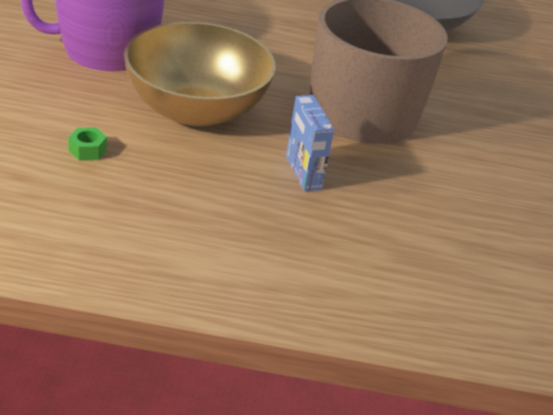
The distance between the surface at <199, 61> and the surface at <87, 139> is 14.2 centimetres.
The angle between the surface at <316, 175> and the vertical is 0 deg.
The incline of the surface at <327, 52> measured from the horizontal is 89 deg.
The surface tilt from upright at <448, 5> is 48 deg.
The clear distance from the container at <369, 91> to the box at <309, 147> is 4.2 centimetres.
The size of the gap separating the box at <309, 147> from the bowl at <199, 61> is 3.5 centimetres.
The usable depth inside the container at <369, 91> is 8.0 centimetres.
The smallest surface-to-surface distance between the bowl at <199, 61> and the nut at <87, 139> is 4.5 centimetres.
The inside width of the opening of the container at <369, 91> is 9.9 centimetres.
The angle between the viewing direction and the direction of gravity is 51 deg.
